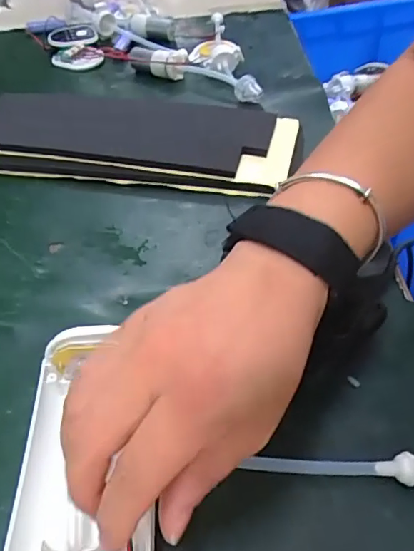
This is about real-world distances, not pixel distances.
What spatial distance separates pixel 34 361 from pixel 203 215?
16.5 centimetres

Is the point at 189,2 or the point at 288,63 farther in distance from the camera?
the point at 189,2

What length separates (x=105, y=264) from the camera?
0.360 metres

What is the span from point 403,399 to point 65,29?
564 millimetres

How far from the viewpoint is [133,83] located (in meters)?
0.525

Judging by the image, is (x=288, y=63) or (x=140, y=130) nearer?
(x=140, y=130)

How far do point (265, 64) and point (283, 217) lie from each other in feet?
1.241

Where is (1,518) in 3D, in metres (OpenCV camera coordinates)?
(-0.100, 0.119, 0.248)

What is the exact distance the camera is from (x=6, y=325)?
31.7cm

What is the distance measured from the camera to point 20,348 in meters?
0.306

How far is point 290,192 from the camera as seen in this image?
0.259 metres

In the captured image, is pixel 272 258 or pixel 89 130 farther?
pixel 89 130

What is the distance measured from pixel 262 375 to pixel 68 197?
0.278 meters

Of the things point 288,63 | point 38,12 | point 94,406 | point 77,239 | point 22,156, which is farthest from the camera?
point 38,12

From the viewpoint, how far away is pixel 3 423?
280 millimetres

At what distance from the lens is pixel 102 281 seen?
1.136ft

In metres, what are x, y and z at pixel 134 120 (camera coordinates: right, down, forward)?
(-0.066, -0.142, 0.450)

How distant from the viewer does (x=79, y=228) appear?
383 mm

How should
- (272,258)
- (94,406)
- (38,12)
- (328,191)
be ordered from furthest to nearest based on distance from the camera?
(38,12) → (328,191) → (272,258) → (94,406)

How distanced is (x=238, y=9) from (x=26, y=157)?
1.258 ft

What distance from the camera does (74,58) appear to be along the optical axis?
0.557m

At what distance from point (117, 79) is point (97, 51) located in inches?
1.95

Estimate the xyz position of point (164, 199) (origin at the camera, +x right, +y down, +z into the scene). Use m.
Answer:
(-0.034, -0.061, 0.401)
